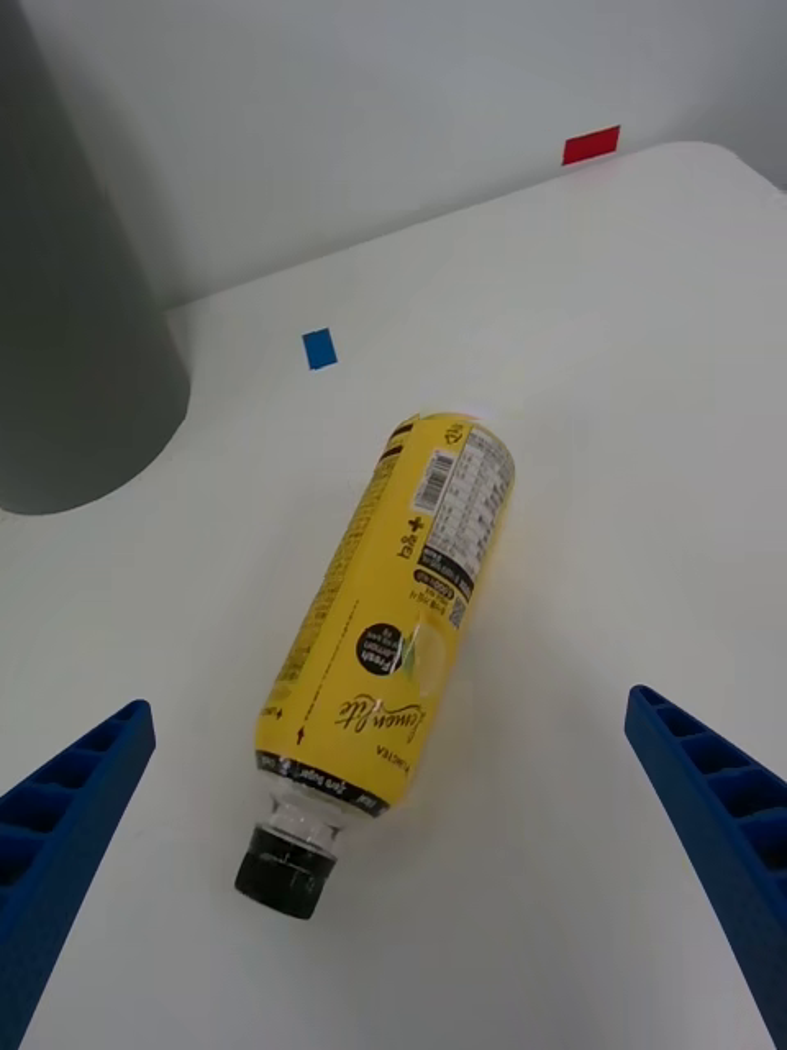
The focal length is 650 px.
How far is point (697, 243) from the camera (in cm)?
41.8
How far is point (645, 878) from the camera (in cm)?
23.4
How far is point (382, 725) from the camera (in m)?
0.228
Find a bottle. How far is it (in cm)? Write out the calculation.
Position in the image: (379, 648)
Opposite edges: (262, 903), (482, 427)
Span in pixels = √((482 - 262)² + (903 - 427)²) = 524 px
Real span ≈ 20.4 cm
Depth = focal length · real span / span in pixels = 650 · 20.4 / 524 = 25.3 cm
